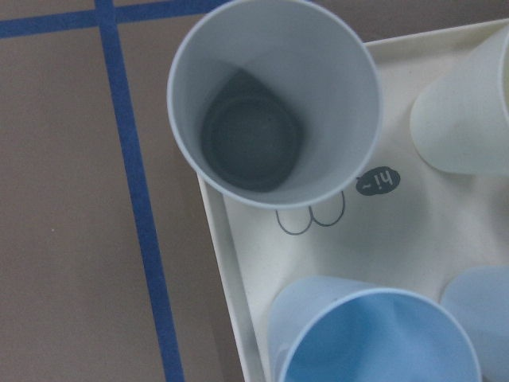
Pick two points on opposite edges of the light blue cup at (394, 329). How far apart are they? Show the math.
Actual size ≈ 8.3 cm
Edges: (269, 329), (462, 329)
Size in the image = 462 - 269 = 193 px
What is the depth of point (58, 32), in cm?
20.2
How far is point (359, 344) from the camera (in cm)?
20.3
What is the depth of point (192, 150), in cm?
14.7
